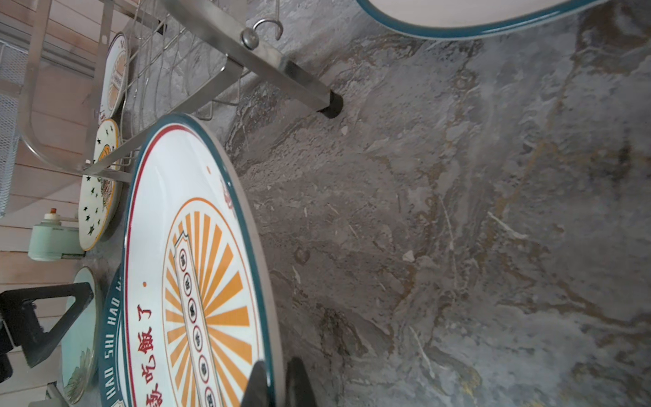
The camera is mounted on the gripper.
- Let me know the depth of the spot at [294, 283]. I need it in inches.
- 8.6 in.
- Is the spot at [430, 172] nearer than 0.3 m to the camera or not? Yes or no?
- Yes.
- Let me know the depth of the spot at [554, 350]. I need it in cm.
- 13.8 cm.
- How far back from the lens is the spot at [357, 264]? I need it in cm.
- 19.2 cm.
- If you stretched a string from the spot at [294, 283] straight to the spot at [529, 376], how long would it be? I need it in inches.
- 5.2 in.
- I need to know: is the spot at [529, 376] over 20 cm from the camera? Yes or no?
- No.
